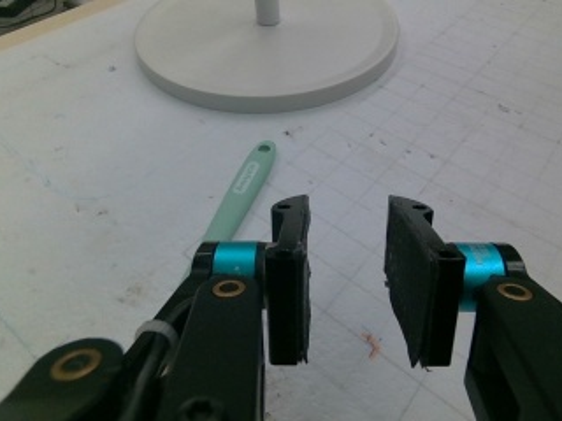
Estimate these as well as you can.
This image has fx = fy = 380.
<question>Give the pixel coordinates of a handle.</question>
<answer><246, 179></answer>
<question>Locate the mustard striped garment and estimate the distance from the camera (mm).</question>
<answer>Not in this picture.</answer>
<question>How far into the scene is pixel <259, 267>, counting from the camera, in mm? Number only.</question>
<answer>81</answer>
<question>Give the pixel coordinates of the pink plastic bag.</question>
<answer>Not visible.</answer>
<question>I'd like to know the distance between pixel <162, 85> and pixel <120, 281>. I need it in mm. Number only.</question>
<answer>149</answer>
